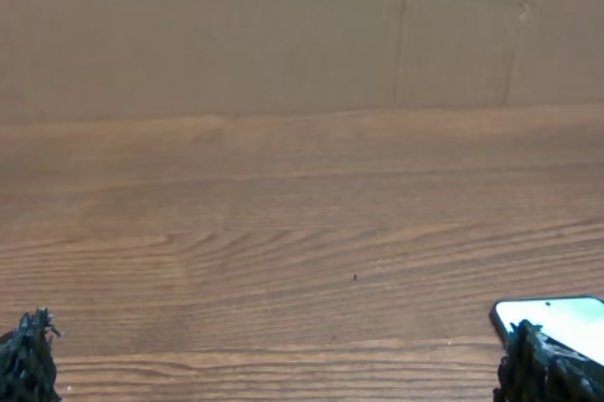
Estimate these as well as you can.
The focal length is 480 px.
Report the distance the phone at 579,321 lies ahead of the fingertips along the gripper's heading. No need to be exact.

I'd say 16 cm.

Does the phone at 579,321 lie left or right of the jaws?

Right!

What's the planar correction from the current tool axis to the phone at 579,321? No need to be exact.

It's 19 cm to the right and 14 cm down in the gripper's frame.

